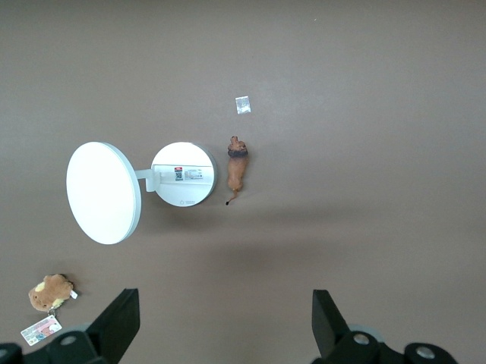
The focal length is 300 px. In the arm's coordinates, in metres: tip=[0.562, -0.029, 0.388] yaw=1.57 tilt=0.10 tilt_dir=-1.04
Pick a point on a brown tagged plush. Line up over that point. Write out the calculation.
Brown tagged plush: pixel (237, 149)
Where the gripper would land: (258, 188)
Offset right in the picture ≈ -0.031 m
Offset up in the picture ≈ 0.075 m
Picture right, in the arm's axes = (cos(yaw), sin(yaw)) = (cos(1.57), sin(1.57)) = (0.001, 1.000)
Picture up, in the arm's axes = (-sin(yaw), cos(yaw)) = (-1.000, 0.001)
Move = offset right × picture right + offset up × picture up = -0.031 × (0.001, 1.000) + 0.075 × (-1.000, 0.001) = (-0.075, -0.031) m
Goal = tip + move = (0.562, -0.029) + (-0.075, -0.031) = (0.487, -0.060) m
Distance to move = √((-0.075)² + (-0.031)²) = 0.081 m
Lined up to begin with (within 0.02 m)? 0.081 ≥ 0.02, so no
